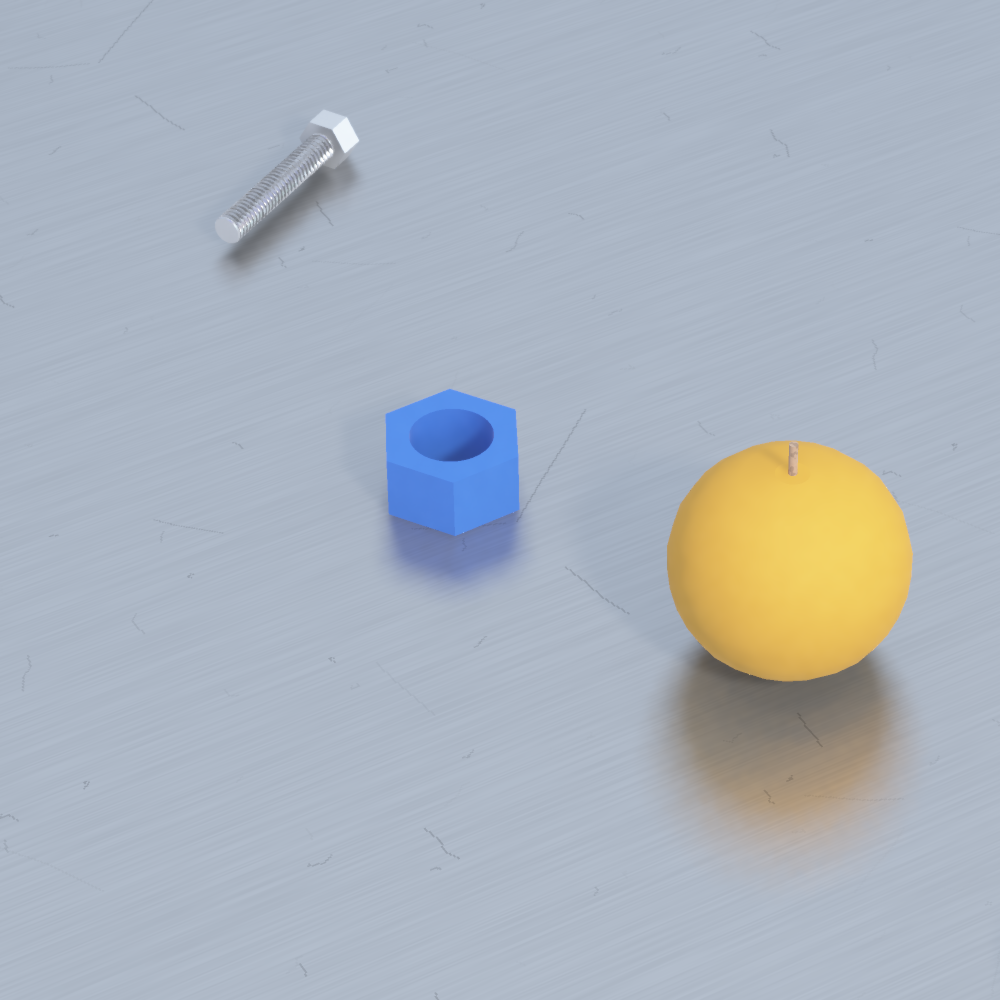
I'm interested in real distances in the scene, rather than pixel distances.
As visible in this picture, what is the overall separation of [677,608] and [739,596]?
33 millimetres

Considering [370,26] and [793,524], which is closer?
[793,524]

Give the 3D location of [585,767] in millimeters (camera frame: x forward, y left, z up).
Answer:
(1081, -23, -73)

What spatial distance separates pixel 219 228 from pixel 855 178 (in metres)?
0.21

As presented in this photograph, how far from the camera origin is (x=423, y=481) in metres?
1.15

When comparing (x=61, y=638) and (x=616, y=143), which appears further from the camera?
(x=616, y=143)

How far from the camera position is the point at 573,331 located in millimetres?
1234

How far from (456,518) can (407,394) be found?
0.07 metres

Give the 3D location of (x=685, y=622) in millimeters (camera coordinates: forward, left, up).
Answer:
(1094, -51, -34)

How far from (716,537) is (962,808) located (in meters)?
0.10

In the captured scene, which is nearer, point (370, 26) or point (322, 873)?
point (322, 873)

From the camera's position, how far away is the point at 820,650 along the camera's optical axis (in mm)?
1075

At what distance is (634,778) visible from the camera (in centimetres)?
107.8

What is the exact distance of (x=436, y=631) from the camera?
3.694 ft

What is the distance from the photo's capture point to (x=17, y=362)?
1.23 m

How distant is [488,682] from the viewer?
43.65 inches

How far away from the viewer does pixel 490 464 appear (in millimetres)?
1151
